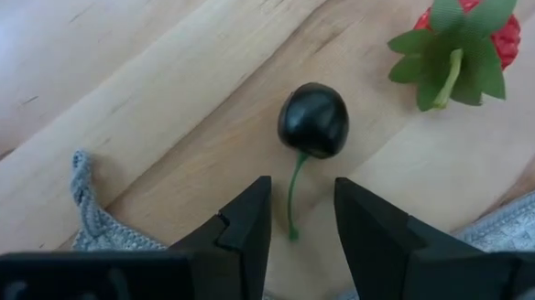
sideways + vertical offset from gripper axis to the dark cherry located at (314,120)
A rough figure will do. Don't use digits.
zero inches to the right, one inch up
